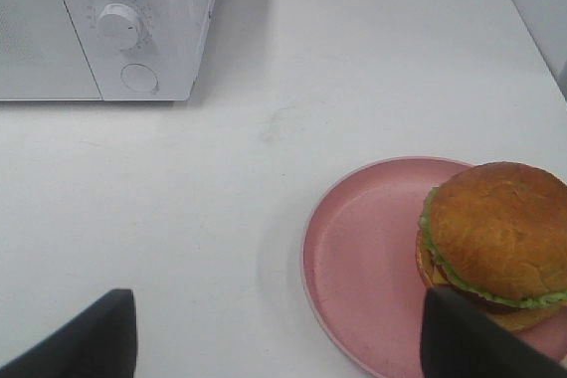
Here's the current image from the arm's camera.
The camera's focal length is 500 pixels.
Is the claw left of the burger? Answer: Yes
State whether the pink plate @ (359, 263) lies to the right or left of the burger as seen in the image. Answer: left
